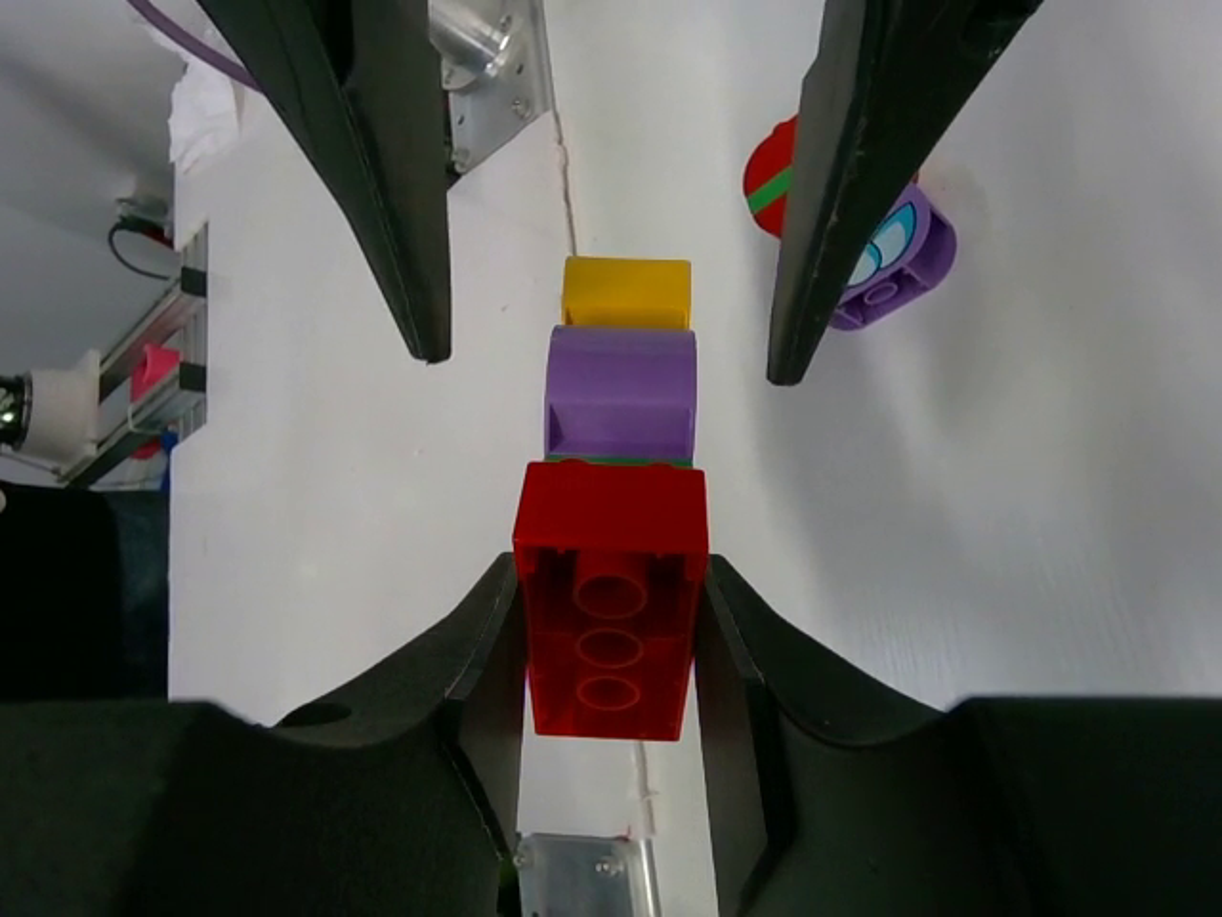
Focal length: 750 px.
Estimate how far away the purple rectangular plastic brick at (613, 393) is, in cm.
15.6
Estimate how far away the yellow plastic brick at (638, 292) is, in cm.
18.5
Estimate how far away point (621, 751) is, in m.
0.370
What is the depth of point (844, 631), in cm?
30.5
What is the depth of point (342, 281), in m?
0.598
